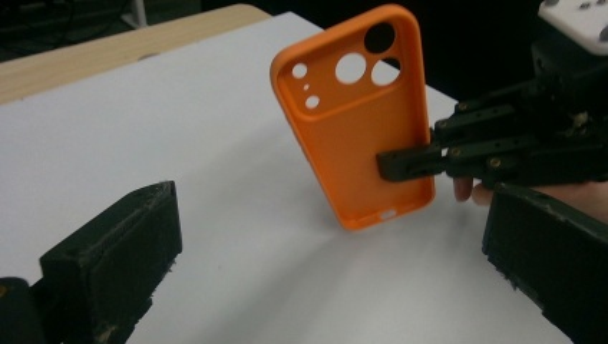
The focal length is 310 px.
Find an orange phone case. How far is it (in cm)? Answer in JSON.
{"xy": [353, 99], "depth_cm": 17.8}
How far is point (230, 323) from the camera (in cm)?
19.6
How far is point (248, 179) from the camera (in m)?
0.273
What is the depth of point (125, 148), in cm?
26.6
